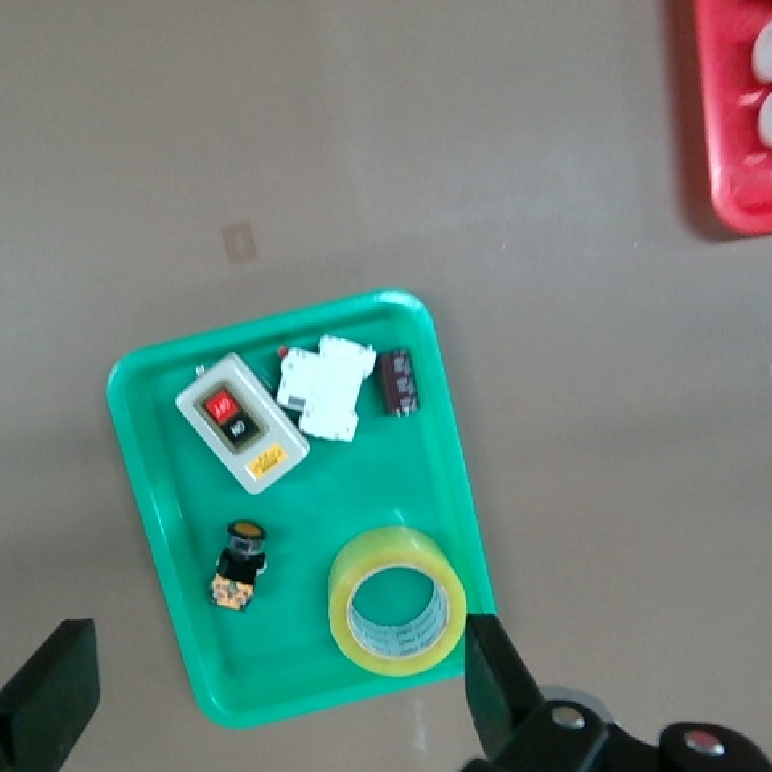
1. Does the part of the green tray at (x=266, y=663) lie within pixel columns width / 2 to width?
[A] no
[B] yes
A
2. Switching this landscape shot to portrait by rotating it 90 degrees to the left, is the button at (x=219, y=402) above or below the tape?
[A] below
[B] above
A
3. Is it true or false that the button at (x=219, y=402) lies on the side of the tape opposite the right?
[A] true
[B] false
A
4. Scanning this photo from top to bottom, which do you reach first, the button at (x=219, y=402) or the tape?
[A] the tape
[B] the button
B
5. If the picture were mirrored top-to-bottom, would the button at (x=219, y=402) then sit nearer the bottom edge than the tape?
[A] yes
[B] no
A
